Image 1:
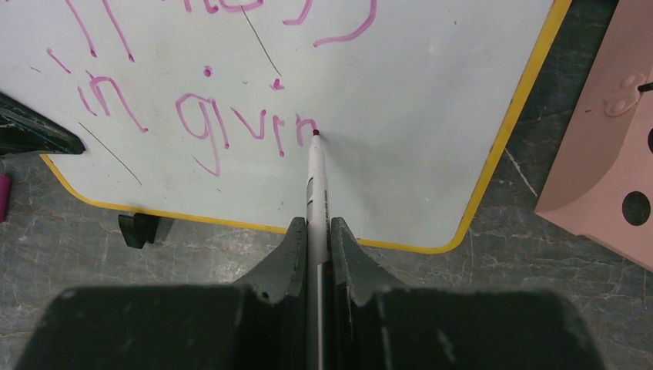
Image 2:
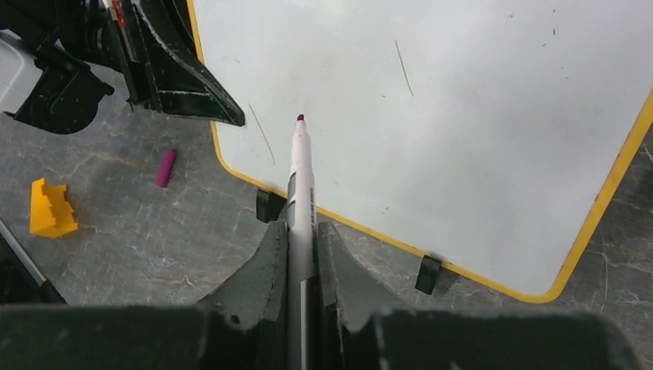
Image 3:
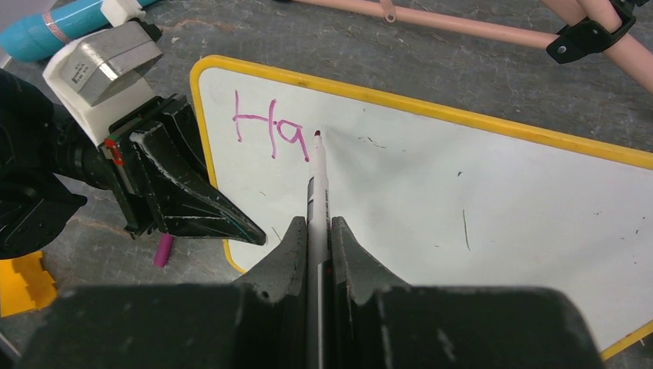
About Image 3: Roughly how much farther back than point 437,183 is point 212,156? I'd say 1.8 inches.
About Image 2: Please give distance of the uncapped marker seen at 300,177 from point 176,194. The distance is about 12.7 inches.
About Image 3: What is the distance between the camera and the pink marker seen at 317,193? 5.8 inches or so.
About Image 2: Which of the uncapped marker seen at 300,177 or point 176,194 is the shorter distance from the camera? Pretty sure it's the uncapped marker seen at 300,177.
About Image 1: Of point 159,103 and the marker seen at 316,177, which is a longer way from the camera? Point 159,103 lies farther out.
